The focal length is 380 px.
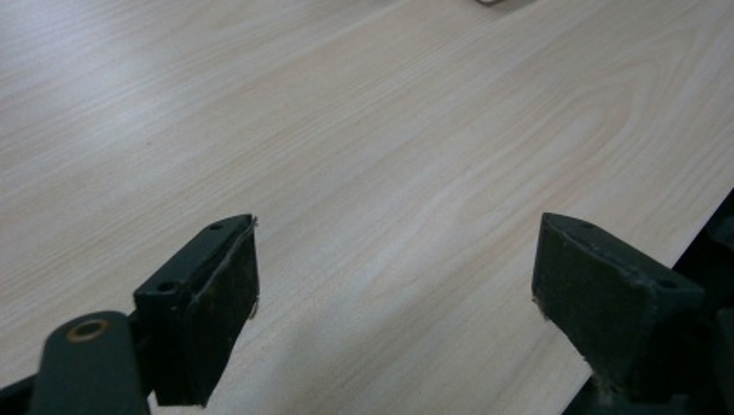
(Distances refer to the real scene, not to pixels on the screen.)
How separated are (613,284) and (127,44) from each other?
24.4cm

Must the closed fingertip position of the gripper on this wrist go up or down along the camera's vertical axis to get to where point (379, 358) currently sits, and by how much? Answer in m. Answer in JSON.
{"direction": "down", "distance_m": 0.041}

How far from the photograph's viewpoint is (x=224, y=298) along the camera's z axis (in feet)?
0.250

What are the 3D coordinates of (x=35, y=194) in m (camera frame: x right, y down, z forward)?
(-0.134, -0.005, 0.151)

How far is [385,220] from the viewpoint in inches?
5.83

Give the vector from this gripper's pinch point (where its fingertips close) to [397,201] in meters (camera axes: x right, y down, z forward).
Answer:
(0.003, -0.010, 0.039)

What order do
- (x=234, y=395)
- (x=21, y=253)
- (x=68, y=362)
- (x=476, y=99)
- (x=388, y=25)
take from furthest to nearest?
1. (x=388, y=25)
2. (x=476, y=99)
3. (x=21, y=253)
4. (x=234, y=395)
5. (x=68, y=362)

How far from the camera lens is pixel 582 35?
216 mm

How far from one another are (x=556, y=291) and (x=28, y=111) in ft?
0.754

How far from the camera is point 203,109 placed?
17.8 cm

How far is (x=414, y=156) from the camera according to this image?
16.5 centimetres

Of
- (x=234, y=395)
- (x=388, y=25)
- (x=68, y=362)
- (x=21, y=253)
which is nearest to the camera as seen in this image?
(x=68, y=362)

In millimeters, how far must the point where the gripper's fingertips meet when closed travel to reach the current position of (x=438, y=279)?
33

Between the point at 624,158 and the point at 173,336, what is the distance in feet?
0.613

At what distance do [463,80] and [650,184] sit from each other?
9.7 centimetres

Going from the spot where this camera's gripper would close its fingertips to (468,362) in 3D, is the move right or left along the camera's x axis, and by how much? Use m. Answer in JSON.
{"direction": "right", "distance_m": 0.023}

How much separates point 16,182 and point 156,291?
0.144 meters

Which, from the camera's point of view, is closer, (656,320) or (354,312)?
(656,320)

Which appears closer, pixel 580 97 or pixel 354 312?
pixel 354 312

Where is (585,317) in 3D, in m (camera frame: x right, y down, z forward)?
(0.045, 0.022, 0.076)

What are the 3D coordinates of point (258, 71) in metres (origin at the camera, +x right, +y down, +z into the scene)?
(-0.056, -0.070, 0.193)

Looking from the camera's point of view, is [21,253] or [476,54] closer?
[21,253]

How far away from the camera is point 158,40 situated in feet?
0.674

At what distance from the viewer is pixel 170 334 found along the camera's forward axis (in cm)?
6.3

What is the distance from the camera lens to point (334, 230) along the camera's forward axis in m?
0.145

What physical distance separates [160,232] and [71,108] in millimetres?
90

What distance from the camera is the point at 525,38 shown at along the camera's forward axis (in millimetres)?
213
